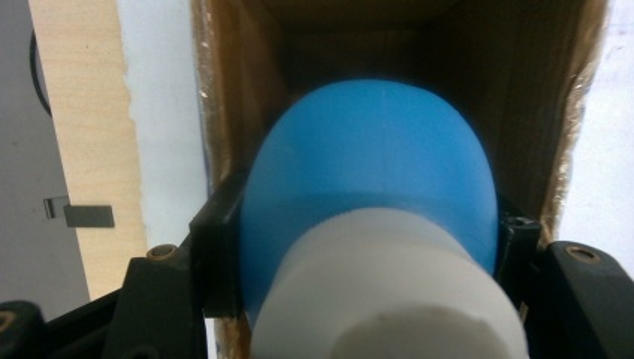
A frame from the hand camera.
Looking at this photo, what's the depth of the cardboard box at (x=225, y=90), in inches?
Maybe 3.5 in.
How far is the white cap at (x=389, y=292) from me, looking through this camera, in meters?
Approximately 0.046 m.
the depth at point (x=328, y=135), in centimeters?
I'd say 7.3 cm.
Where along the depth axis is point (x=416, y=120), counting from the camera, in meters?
Close to 0.075 m.
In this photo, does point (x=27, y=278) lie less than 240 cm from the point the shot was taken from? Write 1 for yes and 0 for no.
1
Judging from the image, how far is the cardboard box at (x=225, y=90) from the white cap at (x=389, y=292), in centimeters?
The distance is about 6.9 cm.
